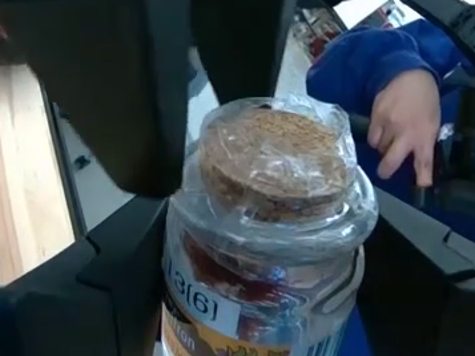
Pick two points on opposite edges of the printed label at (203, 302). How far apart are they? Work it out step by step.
Physical size ~ 1.6 cm
Edge pixels: (165, 276), (238, 326)
Apparent size = sqrt((238 - 165)**2 + (326 - 276)**2) = 88 px
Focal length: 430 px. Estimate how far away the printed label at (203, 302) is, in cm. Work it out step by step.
Depth = focal length * physical size / apparent size = 430 * 1.6 / 88 = 7.8 cm
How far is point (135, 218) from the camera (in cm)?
8.2
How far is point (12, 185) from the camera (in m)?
0.46
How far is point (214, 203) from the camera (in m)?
0.07
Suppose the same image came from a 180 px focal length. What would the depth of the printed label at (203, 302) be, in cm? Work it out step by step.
Depth = focal length * physical size / apparent size = 180 * 1.6 / 88 = 3.3 cm
